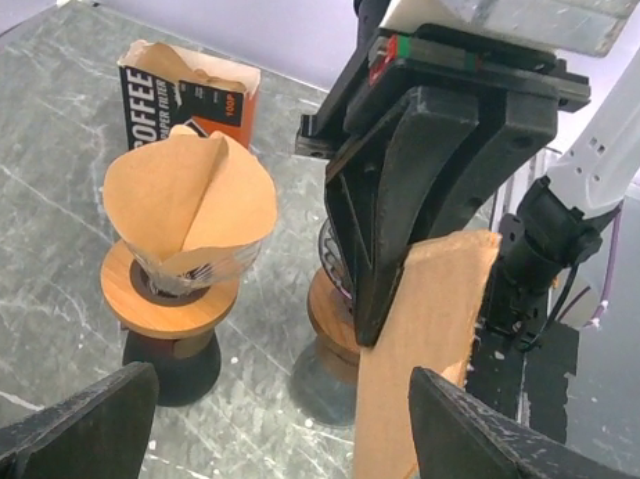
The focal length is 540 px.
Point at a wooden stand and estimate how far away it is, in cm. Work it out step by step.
Position in the image: (329, 316)
Edges: (320, 269), (344, 381)
Apparent size = sqrt((344 - 320)**2 + (381 - 269)**2) = 115 px
True size ~ 9.4 cm
Depth = focal length * true size / apparent size = 540 * 9.4 / 115 = 44.1 cm
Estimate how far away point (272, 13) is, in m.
0.81
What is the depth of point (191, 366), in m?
0.46
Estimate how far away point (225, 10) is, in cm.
83.3
